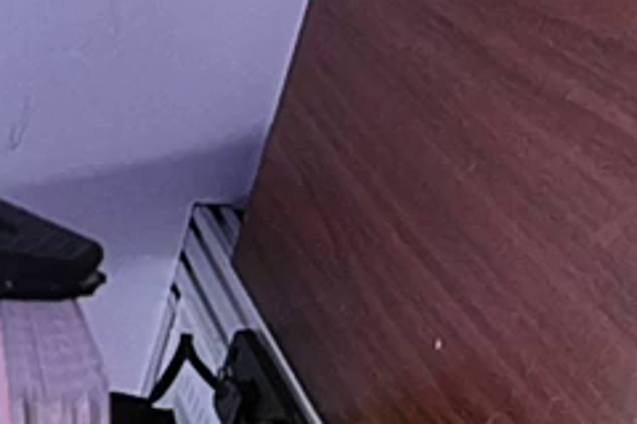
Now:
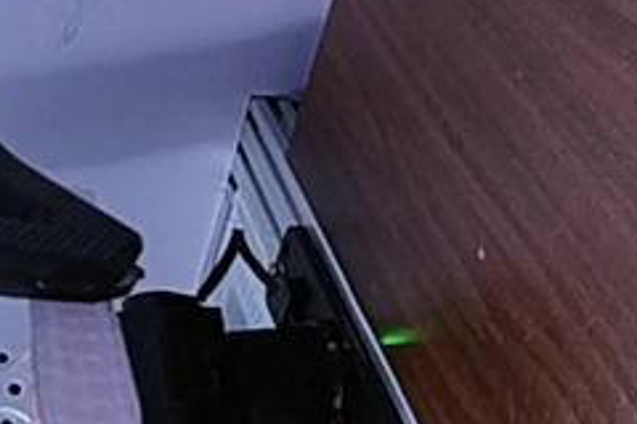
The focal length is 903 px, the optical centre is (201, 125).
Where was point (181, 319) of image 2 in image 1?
[134, 418]
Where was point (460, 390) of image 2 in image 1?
out of view
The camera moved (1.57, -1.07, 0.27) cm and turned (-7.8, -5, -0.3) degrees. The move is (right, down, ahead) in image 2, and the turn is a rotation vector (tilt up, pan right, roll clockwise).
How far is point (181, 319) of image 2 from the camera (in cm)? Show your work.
Match in image 1: (134, 418)
Lens distortion: too large to triangulate
Estimated depth: about 44.9 cm
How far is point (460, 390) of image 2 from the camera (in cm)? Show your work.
Match in image 1: out of view, so can't triangulate
Estimated depth: about 39.4 cm
